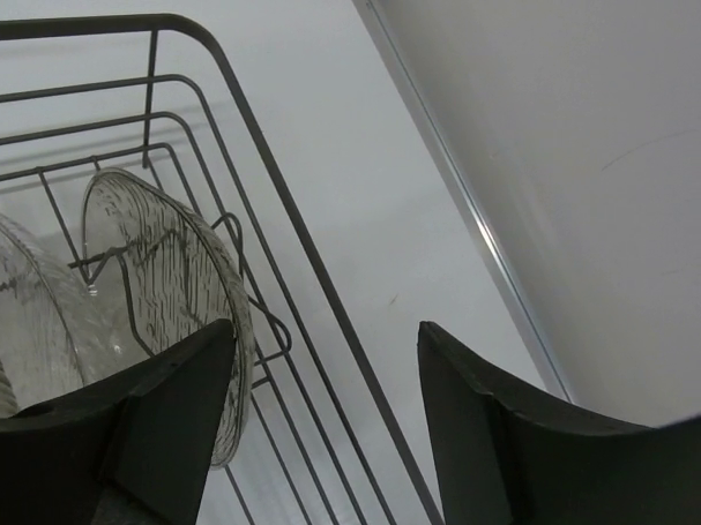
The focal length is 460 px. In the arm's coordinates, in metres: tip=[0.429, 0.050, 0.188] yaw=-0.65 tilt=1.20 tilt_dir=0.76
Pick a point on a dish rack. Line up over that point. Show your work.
Dish rack: at (155, 155)
Spot straight below the gripper: (233, 372)
Offset right in the picture ≈ -0.067 m
Offset up in the picture ≈ 0.144 m
Picture right, in the arm's axes = (cos(yaw), sin(yaw)) = (cos(-0.65), sin(-0.65)) = (0.796, -0.605)
Picture up, in the arm's axes = (-sin(yaw), cos(yaw)) = (0.605, 0.796)
Move = offset right · picture right + offset up · picture up = -0.067 · (0.796, -0.605) + 0.144 · (0.605, 0.796) = (0.034, 0.155) m
Target = tip + move = (0.429, 0.050) + (0.034, 0.155) = (0.463, 0.205) m
Distance to move = √(0.034² + 0.155²) = 0.159 m
Lined up before moving (within 0.02 m)? 0.159 ≥ 0.02, so no
